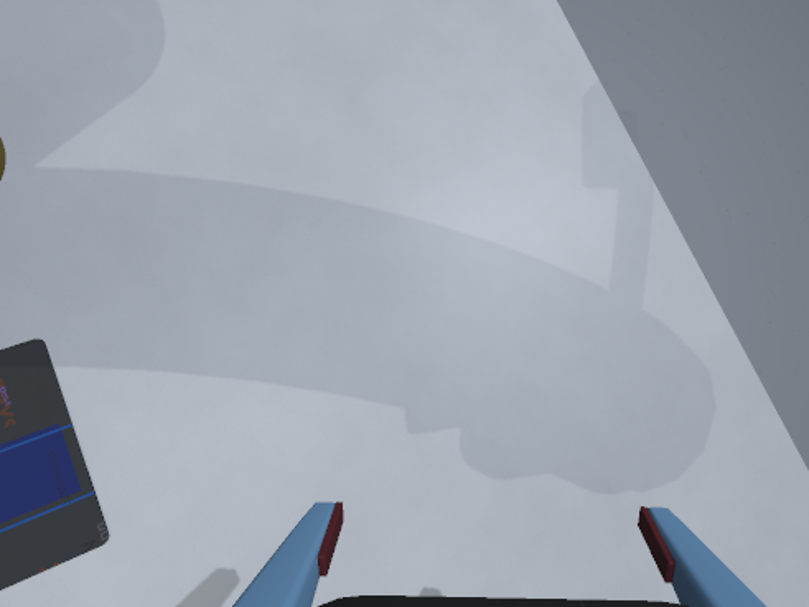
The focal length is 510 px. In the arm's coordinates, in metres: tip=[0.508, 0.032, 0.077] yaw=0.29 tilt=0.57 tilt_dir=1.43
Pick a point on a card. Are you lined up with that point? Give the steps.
Card: at (0, 474)
Where the gripper would land: (427, 478)
Error right in the picture ~ -0.165 m
Error up in the picture ~ 0.003 m
Picture right, in the arm's axes = (cos(yaw), sin(yaw)) = (cos(0.29), sin(0.29)) = (0.958, 0.286)
Picture up, in the arm's axes = (-sin(yaw), cos(yaw)) = (-0.286, 0.958)
Move = error right * picture right + error up * picture up = -0.165 * (0.958, 0.286) + 0.003 * (-0.286, 0.958) = (-0.159, -0.044) m
Target = tip + move = (0.508, 0.032) + (-0.159, -0.044) = (0.349, -0.012) m
Length of the move = sqrt((-0.159)**2 + (-0.044)**2) = 0.165 m
Lined up (within 0.02 m)? 0.165 >= 0.02, so no
